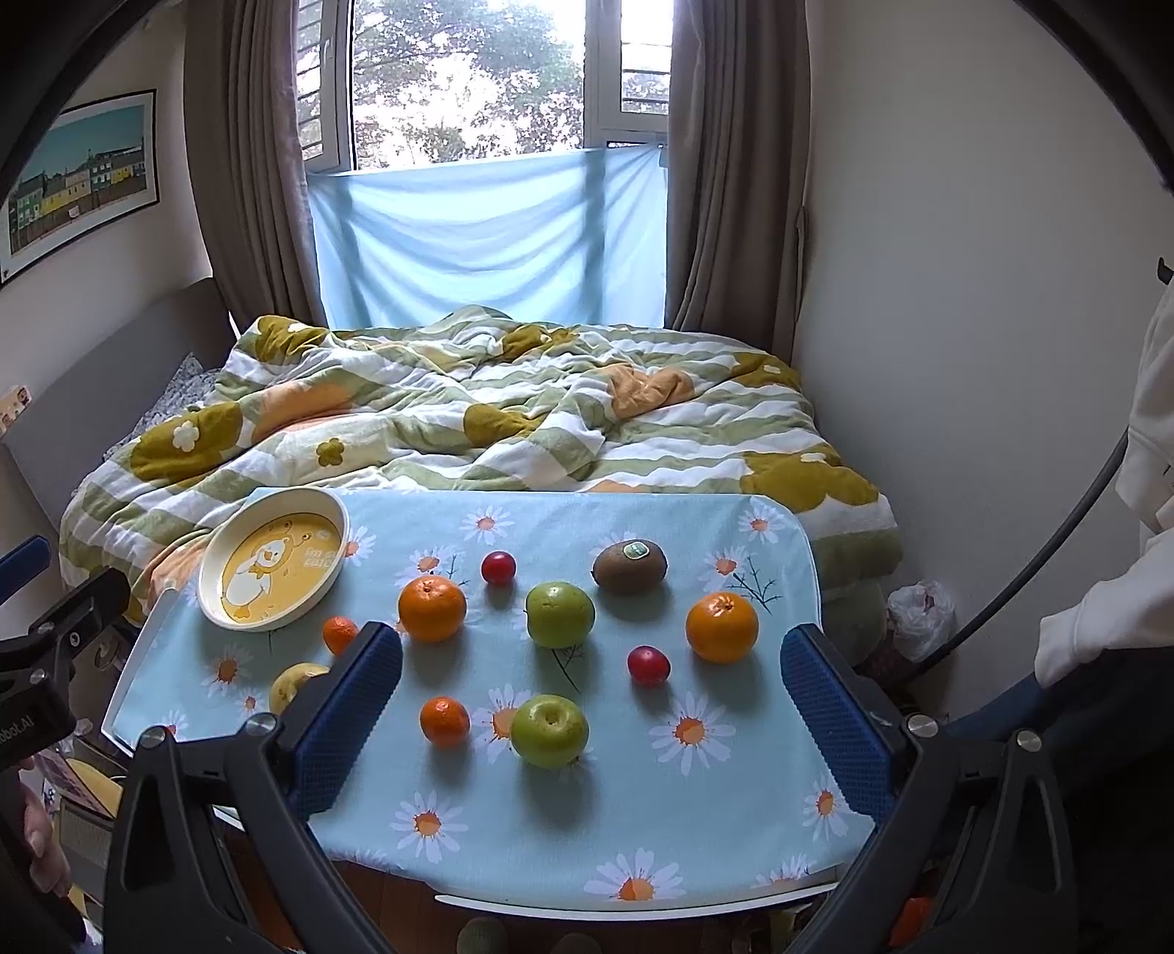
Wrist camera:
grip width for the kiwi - 6.5 cm
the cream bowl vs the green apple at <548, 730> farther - the cream bowl
